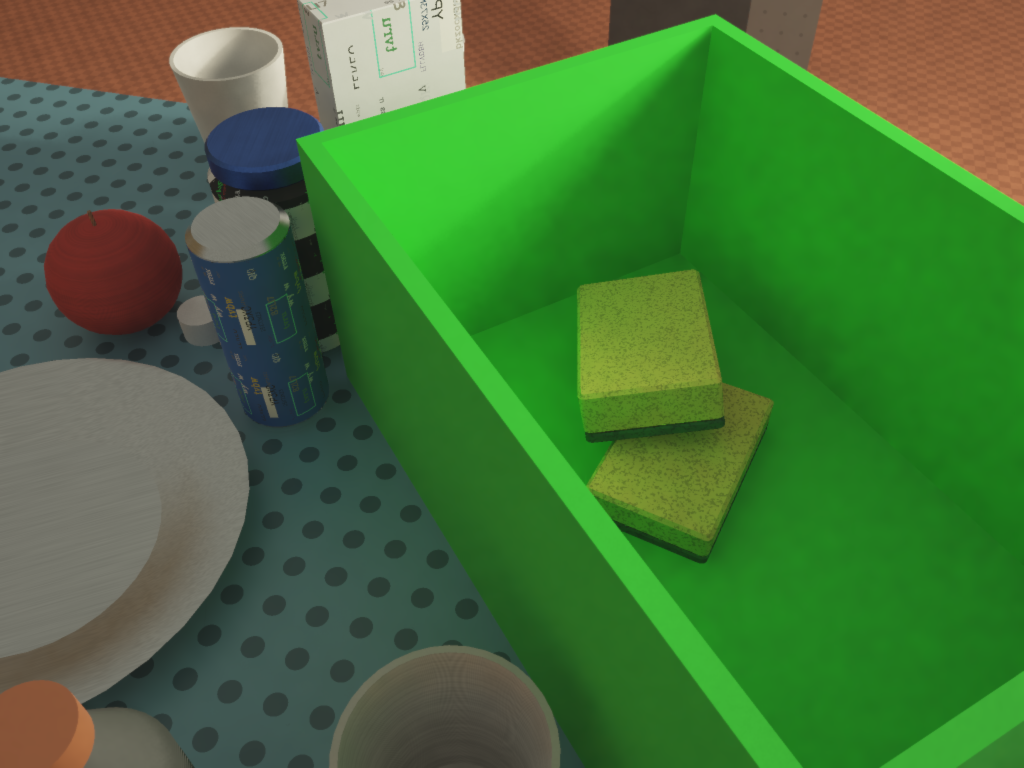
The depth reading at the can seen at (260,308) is 48.2 centimeters.
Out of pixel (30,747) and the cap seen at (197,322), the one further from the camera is the cap seen at (197,322).
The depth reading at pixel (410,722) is 38.2 centimeters.
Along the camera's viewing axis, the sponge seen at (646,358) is 49.8 centimeters out.
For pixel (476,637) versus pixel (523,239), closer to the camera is pixel (476,637).
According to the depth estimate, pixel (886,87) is 242.0 centimeters from the camera.
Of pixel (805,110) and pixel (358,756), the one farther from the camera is pixel (805,110).
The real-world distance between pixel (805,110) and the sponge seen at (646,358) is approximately 15.7 centimeters.
